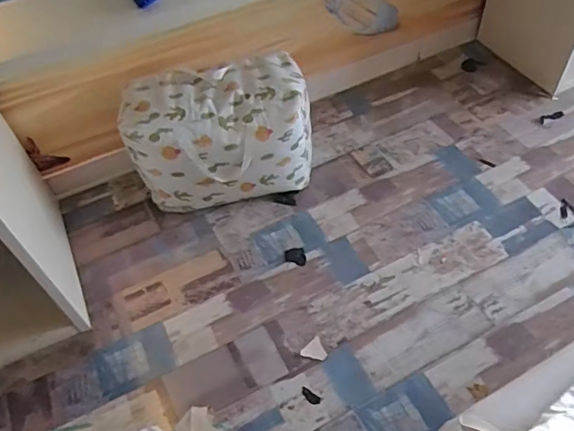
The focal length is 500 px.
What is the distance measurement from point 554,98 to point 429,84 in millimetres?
556

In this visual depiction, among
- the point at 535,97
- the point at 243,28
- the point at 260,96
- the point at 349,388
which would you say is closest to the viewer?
the point at 349,388

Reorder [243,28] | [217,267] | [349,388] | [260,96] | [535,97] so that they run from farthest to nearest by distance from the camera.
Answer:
[535,97], [243,28], [217,267], [260,96], [349,388]

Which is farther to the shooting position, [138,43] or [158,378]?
[138,43]

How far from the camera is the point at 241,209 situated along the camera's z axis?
1.924m

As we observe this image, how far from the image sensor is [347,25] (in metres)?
2.170

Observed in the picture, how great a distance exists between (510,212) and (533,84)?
0.785m

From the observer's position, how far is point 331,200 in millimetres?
1960

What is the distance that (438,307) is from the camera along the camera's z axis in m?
1.624

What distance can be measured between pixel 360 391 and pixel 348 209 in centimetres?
70.9

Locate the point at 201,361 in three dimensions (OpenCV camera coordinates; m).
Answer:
(-0.264, 0.454, 1.575)

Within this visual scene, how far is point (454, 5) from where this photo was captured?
237.7 centimetres

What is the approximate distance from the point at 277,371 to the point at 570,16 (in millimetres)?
1825

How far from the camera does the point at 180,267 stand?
1824 millimetres

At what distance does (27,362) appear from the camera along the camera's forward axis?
1597 mm

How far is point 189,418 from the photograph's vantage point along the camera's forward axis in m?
1.438

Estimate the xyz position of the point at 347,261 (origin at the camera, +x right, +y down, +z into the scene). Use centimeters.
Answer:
(21.2, 16.0, 176.6)

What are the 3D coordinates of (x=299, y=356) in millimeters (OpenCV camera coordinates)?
(40, 435, 1553)

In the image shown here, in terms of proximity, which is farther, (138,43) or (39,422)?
(138,43)

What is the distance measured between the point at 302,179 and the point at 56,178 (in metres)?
0.987

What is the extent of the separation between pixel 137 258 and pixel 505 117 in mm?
1642

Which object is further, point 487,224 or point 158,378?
point 487,224

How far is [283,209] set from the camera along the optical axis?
1956 mm
